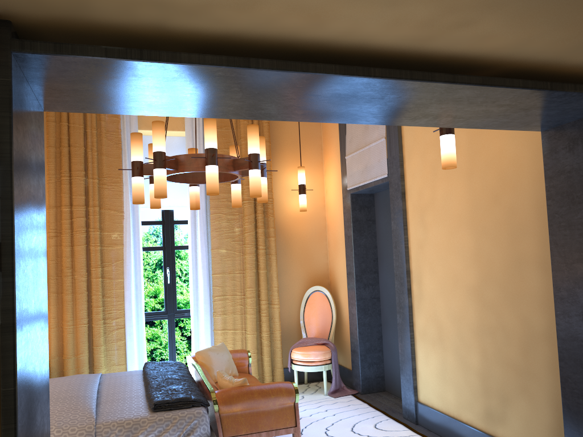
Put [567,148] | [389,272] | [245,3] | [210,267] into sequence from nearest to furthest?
[245,3]
[567,148]
[389,272]
[210,267]

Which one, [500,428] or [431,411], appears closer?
[500,428]

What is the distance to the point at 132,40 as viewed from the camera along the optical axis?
159cm

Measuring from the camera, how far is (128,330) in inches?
209

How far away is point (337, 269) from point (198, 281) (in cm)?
163

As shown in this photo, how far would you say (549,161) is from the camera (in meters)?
2.68

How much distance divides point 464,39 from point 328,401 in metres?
4.21

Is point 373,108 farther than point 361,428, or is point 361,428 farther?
point 361,428

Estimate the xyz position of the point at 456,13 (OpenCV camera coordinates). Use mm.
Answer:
(495, -646, 1512)

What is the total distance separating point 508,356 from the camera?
3.33 m

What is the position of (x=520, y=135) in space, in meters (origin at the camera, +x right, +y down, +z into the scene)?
(1.44, -0.59, 3.17)

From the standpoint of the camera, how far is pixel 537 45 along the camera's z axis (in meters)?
1.78

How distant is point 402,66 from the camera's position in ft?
6.30

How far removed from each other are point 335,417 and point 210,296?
195 centimetres

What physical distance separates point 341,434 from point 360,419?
42 centimetres

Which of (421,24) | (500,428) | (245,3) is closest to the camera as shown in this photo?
(245,3)

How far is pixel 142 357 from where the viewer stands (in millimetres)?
5414

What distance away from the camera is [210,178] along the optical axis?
343 centimetres

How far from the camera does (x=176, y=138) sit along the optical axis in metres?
5.99

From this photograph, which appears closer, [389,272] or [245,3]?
[245,3]

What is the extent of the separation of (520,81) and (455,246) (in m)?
2.03

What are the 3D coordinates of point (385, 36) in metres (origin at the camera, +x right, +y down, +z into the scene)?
(0.31, -0.63, 1.65)

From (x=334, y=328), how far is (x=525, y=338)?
112 inches
